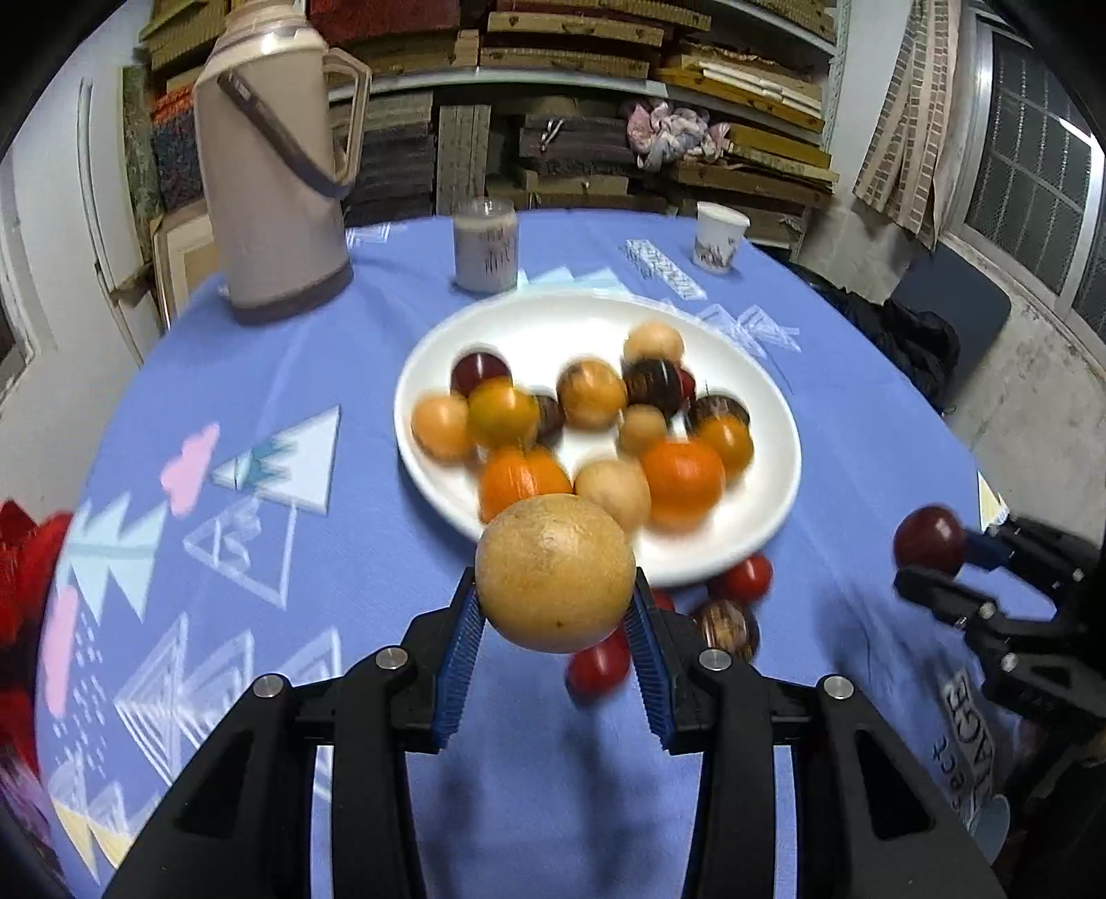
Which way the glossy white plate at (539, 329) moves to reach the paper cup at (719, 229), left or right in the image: right.
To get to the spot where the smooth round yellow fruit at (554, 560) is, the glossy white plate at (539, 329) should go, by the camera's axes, 1 centimeter right, 13 centimeters down and 23 centimeters back.
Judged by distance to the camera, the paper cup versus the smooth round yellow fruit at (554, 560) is farther.
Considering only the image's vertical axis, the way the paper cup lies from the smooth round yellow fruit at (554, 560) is up.
